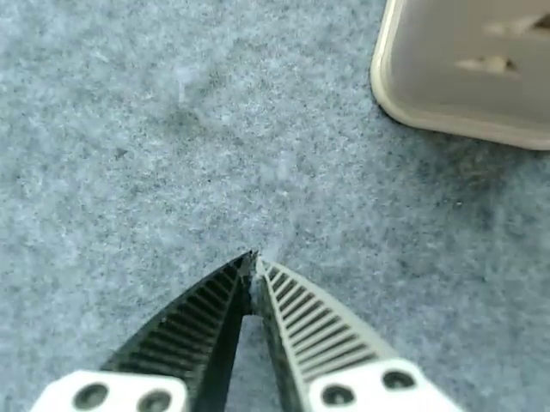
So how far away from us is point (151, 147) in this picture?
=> 0.157 m
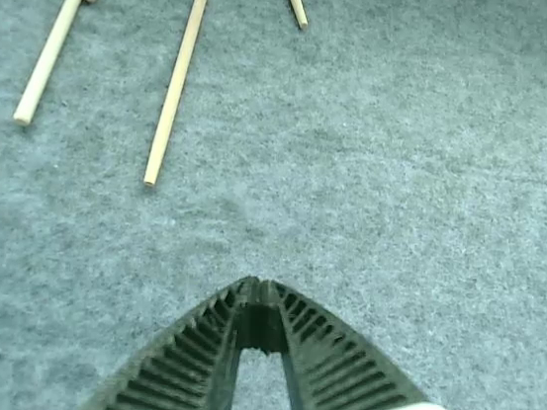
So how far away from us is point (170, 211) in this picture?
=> 0.187 m
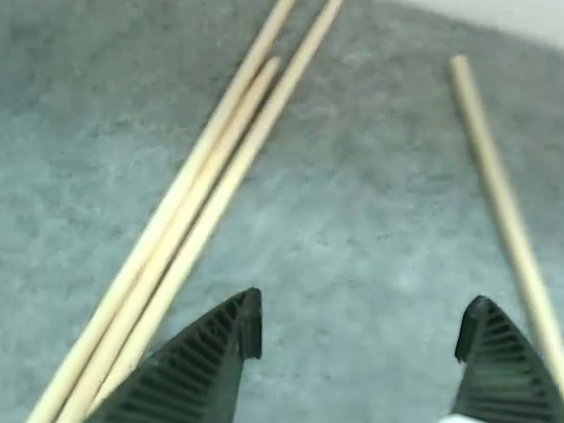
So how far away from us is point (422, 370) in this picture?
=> 0.166 m
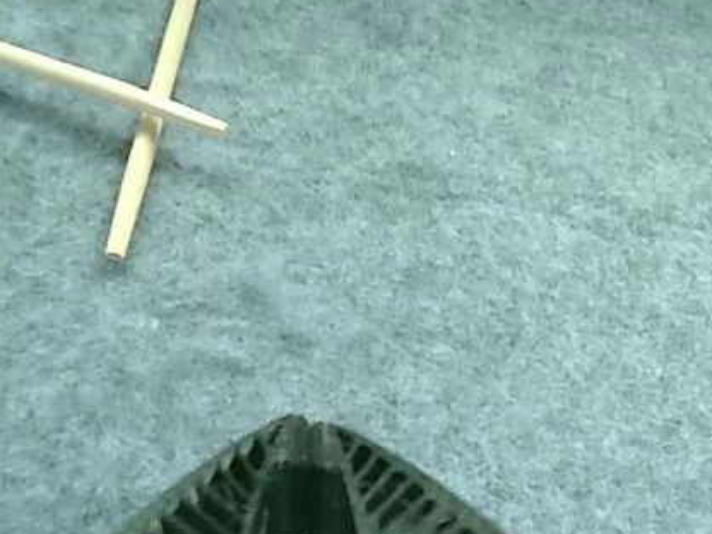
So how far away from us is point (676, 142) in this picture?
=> 0.247 m
